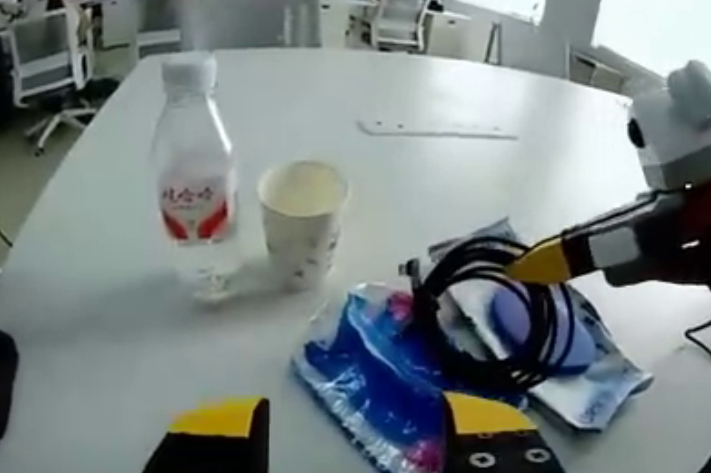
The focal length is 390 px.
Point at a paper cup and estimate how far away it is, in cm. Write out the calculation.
Pixel: (302, 193)
Edges: (299, 163), (317, 282)
Size in pixels = √((317 − 299)² + (282 − 163)²) = 120 px
Actual size ≈ 9.4 cm
Distance = focal length × actual size ÷ size in pixels = 390 × 9.4 ÷ 120 = 30.6 cm
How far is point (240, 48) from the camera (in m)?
0.988
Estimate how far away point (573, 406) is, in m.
0.218
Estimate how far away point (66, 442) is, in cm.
16.3
